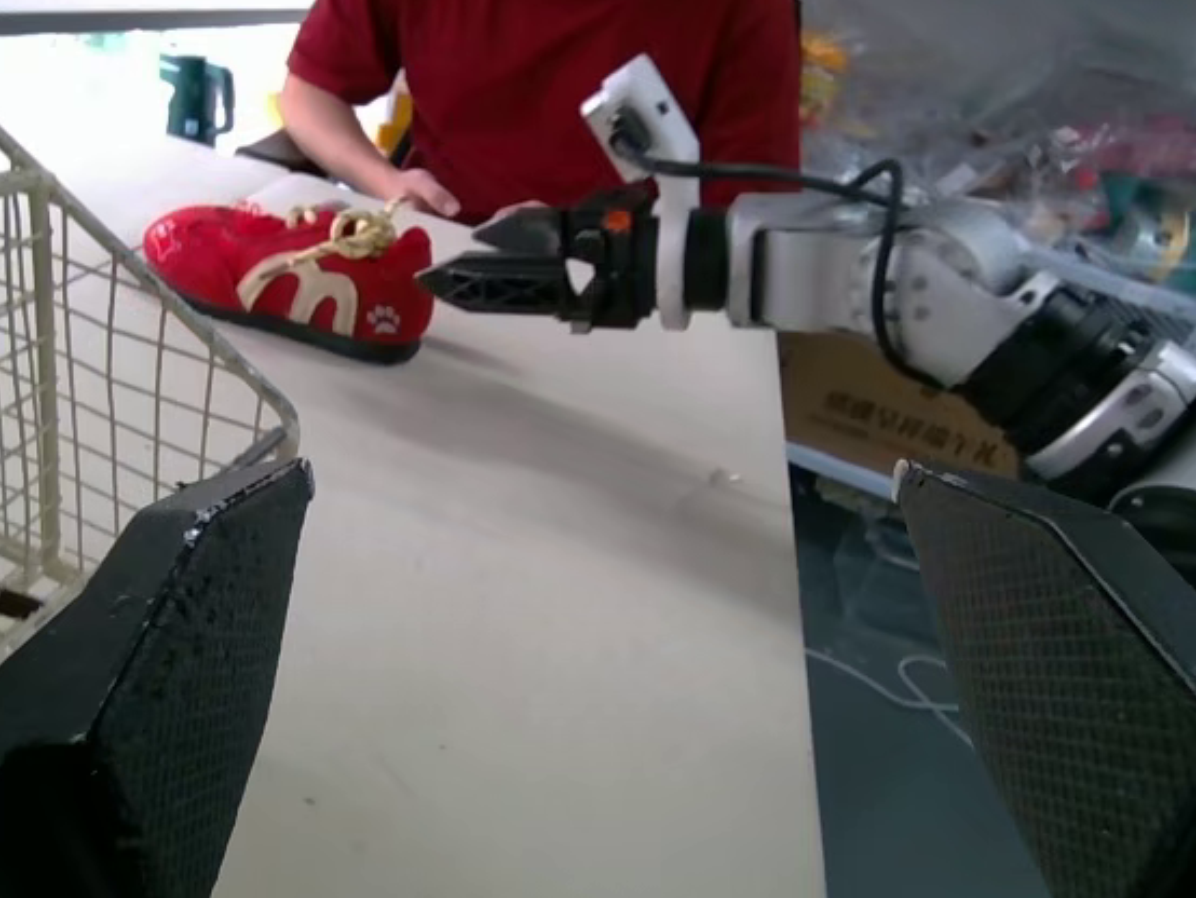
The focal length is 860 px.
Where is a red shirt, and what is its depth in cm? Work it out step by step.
Location: (545, 20)
Opposite edges: (290, 60), (799, 60)
Apparent size = 799 - 290 = 509 px
Real size: about 57.0 cm
Distance from the camera = focal length * real size / apparent size = 860 * 57.0 / 509 = 96.3 cm
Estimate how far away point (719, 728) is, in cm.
29.1
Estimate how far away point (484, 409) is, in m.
0.44
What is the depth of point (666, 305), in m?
0.40
